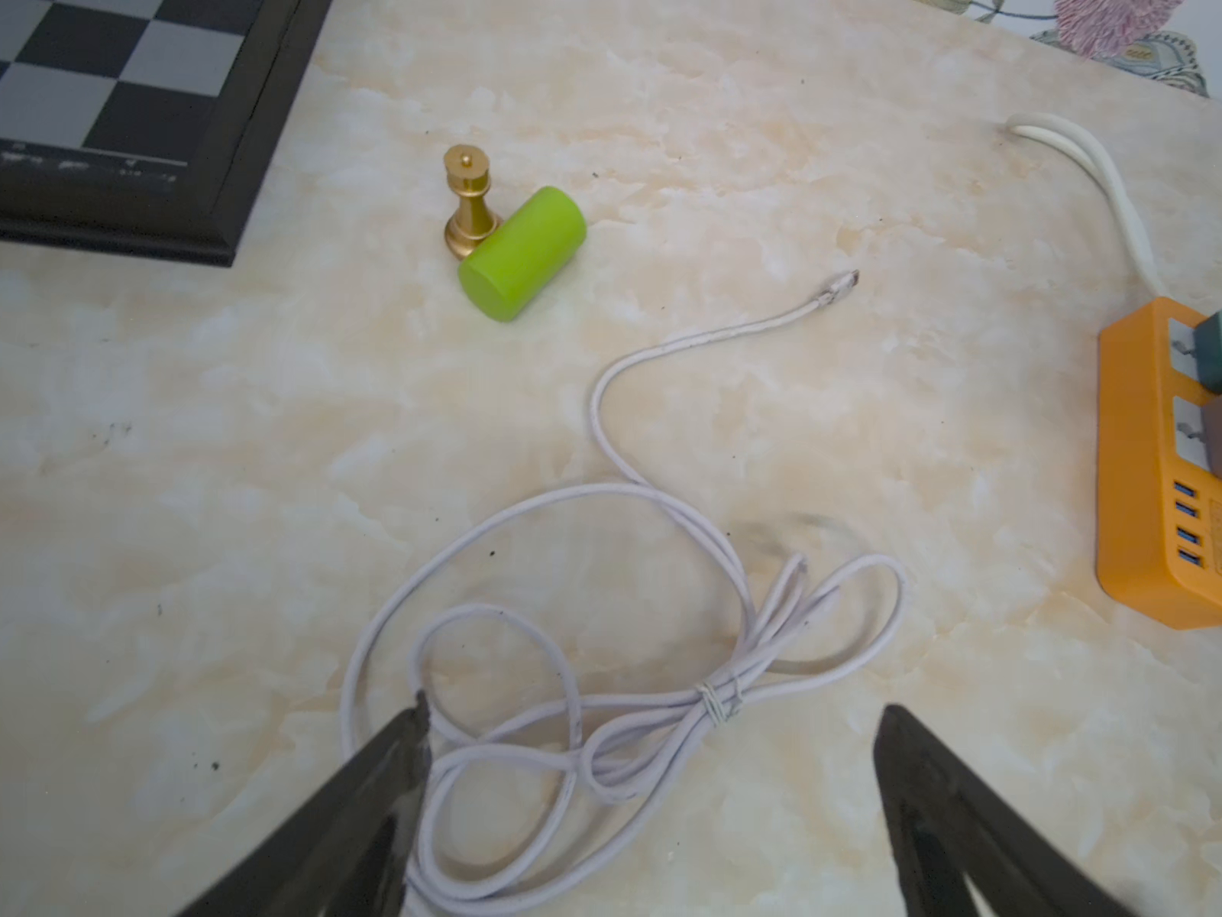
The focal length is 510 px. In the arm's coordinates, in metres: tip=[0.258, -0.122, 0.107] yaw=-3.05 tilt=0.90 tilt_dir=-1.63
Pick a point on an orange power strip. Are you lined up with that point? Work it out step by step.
Orange power strip: at (1167, 507)
Going straight down, the gripper lands at: (608, 716)
Error right in the image ≈ 0.238 m
Error up in the image ≈ 0.075 m
Image right, in the arm's axes = (cos(yaw), sin(yaw)) = (cos(-3.05), sin(-3.05)) = (-0.996, -0.091)
Image up, in the arm's axes = (-sin(yaw), cos(yaw)) = (0.091, -0.996)
Move = error right × image right + error up × image up = 0.238 × (-0.996, -0.091) + 0.075 × (0.091, -0.996) = (-0.230, -0.096) m
Target = tip + move = (0.258, -0.122) + (-0.230, -0.096) = (0.028, -0.218) m
Length of the move = √((-0.230)² + (-0.096)²) = 0.249 m
Lined up (within 0.02 m)? 0.249 ≥ 0.02, so no
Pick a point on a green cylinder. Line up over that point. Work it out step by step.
Green cylinder: at (519, 254)
Going straight down, the gripper lands at: (608, 716)
Error right in the image ≈ -0.045 m
Error up in the image ≈ 0.164 m
Image right, in the arm's axes = (cos(yaw), sin(yaw)) = (cos(-3.05), sin(-3.05)) = (-0.996, -0.091)
Image up, in the arm's axes = (-sin(yaw), cos(yaw)) = (0.091, -0.996)
Move = error right × image right + error up × image up = -0.045 × (-0.996, -0.091) + 0.164 × (0.091, -0.996) = (0.060, -0.159) m
Target = tip + move = (0.258, -0.122) + (0.060, -0.159) = (0.318, -0.281) m
Length of the move = √(0.060² + (-0.159)²) = 0.170 m
Lined up already (within 0.02 m)? 0.170 ≥ 0.02, so no
